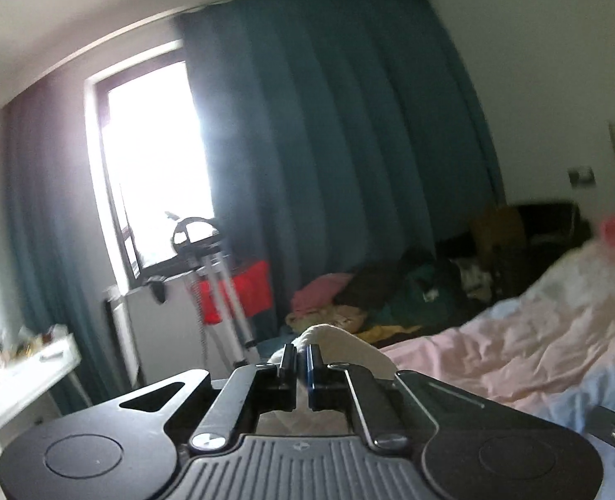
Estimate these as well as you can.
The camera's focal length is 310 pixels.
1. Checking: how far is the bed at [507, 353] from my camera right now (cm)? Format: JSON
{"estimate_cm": 39}
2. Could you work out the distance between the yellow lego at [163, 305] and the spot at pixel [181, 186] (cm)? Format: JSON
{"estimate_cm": null}
